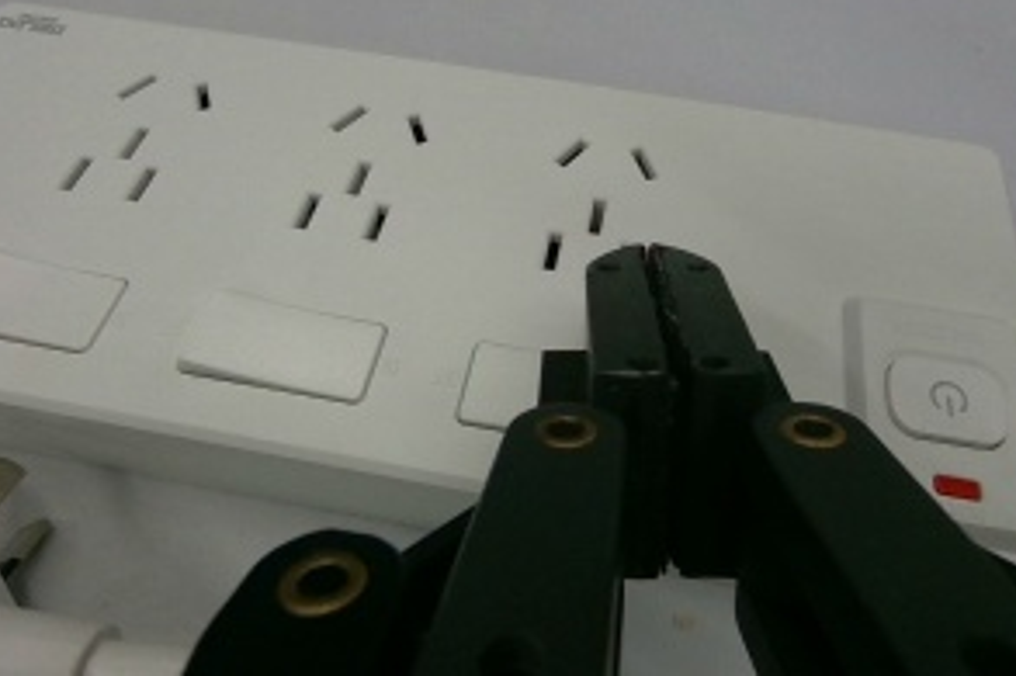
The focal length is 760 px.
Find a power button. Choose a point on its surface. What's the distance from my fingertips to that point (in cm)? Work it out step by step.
Where the fingertips would meet: at (641, 303), depth: about 11.2 cm
Power button: at (941, 400), depth: about 11.4 cm
Forward = object depth - fingertip depth = 11.4 - 11.2 = 0.2 cm
Right of the fingertips: about 4.6 cm
Down from the fingertips: about 1.5 cm
Total distance = sqrt(forward^2 + right^2 + down^2) = sqrt(0.2^2 + 4.6^2 + 1.5^2) = 4.8 cm
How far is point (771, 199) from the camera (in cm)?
13.7
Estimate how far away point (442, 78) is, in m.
0.15
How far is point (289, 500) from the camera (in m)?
0.12
